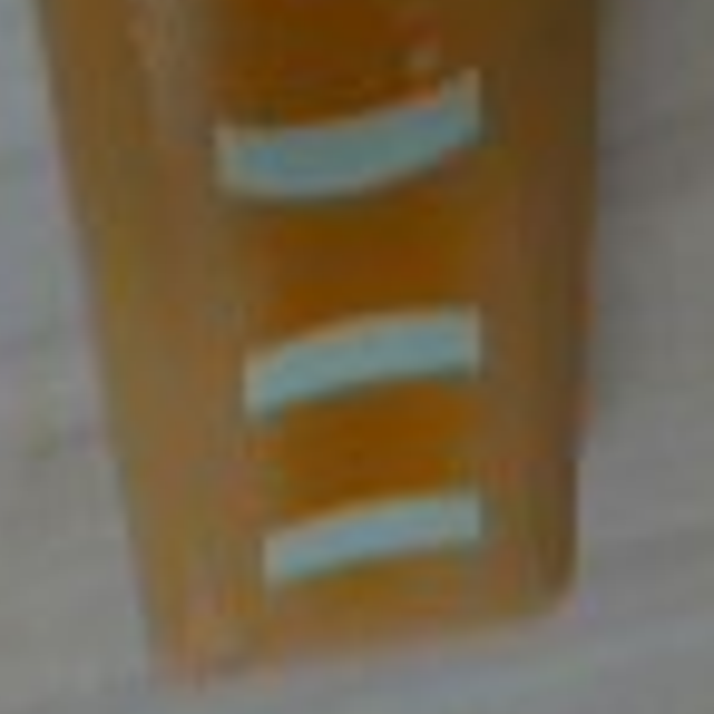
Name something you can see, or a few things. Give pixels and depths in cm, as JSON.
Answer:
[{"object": "bread", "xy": [317, 229], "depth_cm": 10.0}]

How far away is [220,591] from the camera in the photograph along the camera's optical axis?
117mm

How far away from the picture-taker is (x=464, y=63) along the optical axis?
9.8 centimetres

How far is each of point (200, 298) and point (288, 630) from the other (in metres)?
0.029

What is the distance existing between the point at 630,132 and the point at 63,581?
77 millimetres

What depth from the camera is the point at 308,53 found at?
94 mm

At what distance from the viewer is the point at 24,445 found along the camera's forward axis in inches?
5.37

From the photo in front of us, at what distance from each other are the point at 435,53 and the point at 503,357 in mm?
24

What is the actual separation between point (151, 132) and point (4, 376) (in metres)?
0.043

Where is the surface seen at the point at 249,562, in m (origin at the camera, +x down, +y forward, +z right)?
(0.015, 0.115, -0.010)

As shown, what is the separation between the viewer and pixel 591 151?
0.371 feet

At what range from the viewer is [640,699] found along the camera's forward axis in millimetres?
166

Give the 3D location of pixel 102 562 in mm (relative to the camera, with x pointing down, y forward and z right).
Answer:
(19, 145, -31)

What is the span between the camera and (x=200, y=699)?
15.8cm

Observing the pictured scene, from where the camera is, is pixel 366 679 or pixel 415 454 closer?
pixel 415 454

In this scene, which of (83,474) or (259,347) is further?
(83,474)

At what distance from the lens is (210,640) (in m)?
0.120

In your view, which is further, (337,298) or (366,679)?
(366,679)
